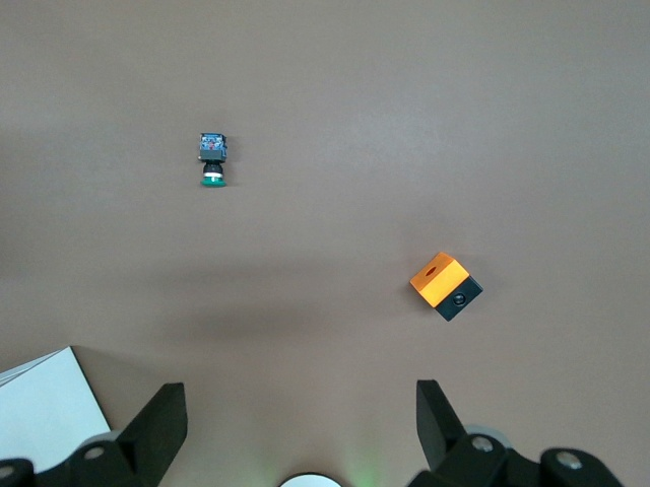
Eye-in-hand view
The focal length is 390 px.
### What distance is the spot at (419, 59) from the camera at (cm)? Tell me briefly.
59.6 centimetres or so.

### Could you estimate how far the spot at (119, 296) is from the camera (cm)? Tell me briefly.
65.9 centimetres or so.

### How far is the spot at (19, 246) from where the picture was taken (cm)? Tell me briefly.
Approximately 64.9 centimetres.

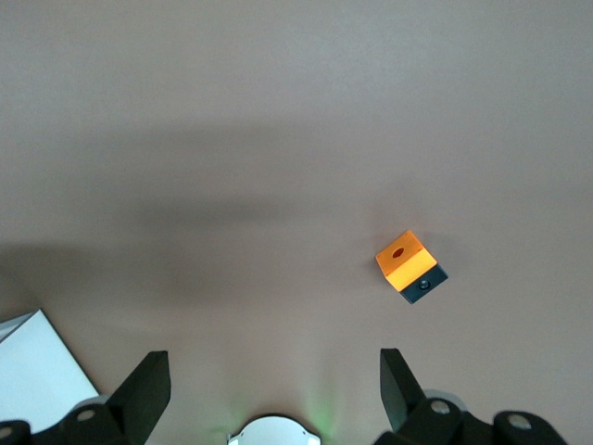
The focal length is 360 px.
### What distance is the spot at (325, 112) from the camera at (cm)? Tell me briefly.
51.5 centimetres or so.

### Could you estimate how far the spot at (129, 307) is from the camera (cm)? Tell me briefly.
62.7 centimetres or so.

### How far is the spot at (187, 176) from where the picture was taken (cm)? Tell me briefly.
Approximately 54.6 centimetres.

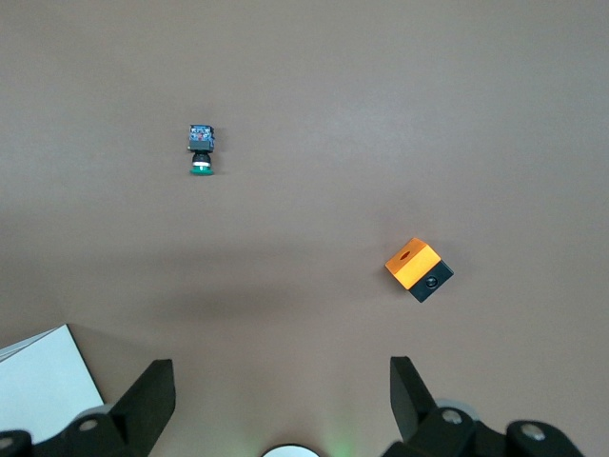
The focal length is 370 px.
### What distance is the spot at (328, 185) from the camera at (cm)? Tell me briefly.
62.8 centimetres or so.

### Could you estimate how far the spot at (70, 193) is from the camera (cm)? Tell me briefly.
63.8 centimetres or so.

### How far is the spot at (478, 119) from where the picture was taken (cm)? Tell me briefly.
Approximately 60.8 centimetres.

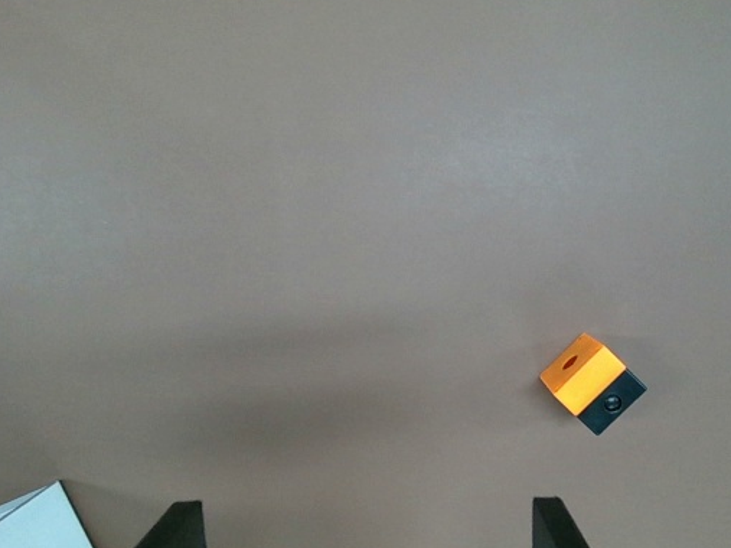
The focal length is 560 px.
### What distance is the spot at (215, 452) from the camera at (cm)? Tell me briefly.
66.7 centimetres or so.

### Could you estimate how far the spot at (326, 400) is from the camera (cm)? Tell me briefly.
64.7 centimetres or so.

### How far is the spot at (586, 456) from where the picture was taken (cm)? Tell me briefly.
Approximately 62.0 centimetres.

